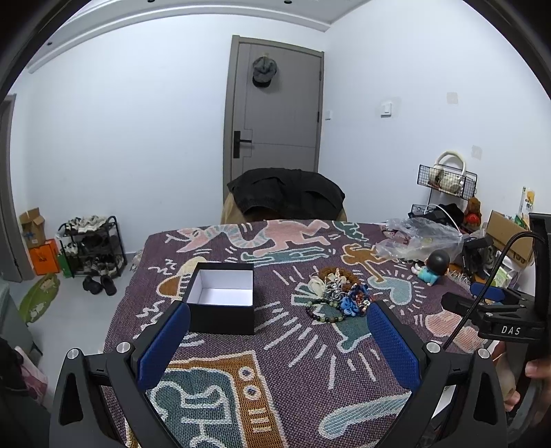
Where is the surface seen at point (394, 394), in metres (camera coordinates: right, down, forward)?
(0.152, 0.201, 0.190)

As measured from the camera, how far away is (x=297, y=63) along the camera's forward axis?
1.429 metres

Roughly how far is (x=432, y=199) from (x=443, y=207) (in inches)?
6.08

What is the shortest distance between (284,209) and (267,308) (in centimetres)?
55.6

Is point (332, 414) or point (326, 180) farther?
point (326, 180)

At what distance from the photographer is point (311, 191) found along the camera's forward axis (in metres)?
0.849

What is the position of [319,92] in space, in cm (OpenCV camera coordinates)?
(39.0, -138.5, 161.6)

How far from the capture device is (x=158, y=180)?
152.7cm

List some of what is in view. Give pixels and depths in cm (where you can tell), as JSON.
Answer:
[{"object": "purple woven cloth", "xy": [292, 379], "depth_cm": 22.8}, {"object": "open black box", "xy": [220, 299]}, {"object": "grey door", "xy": [275, 113], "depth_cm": 160.2}, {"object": "dark jacket", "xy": [286, 193], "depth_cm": 84.9}]

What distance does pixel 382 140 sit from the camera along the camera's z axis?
111.9cm

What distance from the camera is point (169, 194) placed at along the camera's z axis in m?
1.606

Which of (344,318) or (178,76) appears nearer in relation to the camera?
(344,318)

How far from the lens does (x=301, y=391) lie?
0.211 metres

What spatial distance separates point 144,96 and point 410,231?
1.983 metres

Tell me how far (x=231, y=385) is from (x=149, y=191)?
1.775m

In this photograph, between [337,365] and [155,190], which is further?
[155,190]

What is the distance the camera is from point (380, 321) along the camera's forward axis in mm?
94

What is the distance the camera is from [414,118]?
2.759 ft
